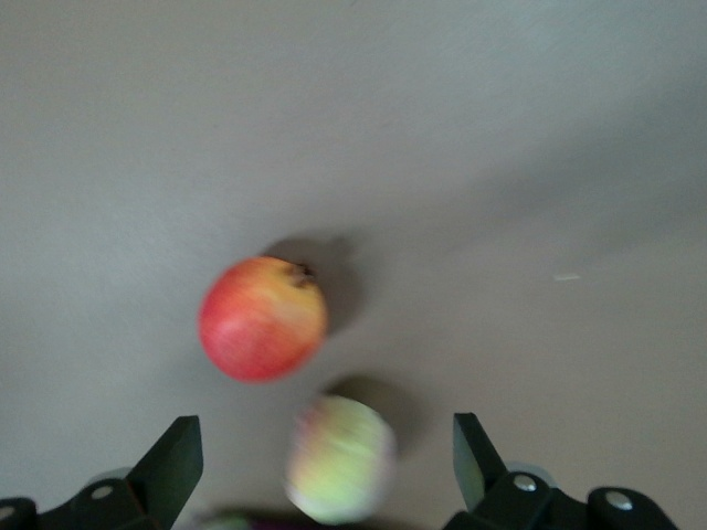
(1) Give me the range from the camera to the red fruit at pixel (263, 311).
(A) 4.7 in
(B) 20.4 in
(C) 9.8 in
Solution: C
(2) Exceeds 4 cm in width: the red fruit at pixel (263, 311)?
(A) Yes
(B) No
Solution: A
